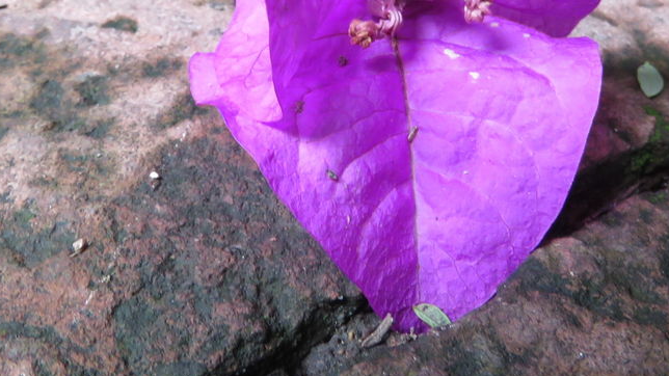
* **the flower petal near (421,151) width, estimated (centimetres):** 2.7
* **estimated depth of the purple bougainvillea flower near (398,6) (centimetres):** 10.7
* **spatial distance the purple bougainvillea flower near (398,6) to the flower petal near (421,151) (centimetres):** 1.2
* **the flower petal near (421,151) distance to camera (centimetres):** 10.1
